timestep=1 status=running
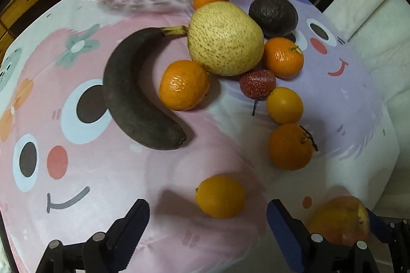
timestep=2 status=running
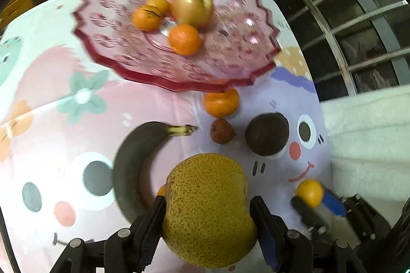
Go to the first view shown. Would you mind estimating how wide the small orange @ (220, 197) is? Around 0.037 meters, I'd say.
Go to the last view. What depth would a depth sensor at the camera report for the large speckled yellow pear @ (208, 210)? Looks like 0.080 meters.
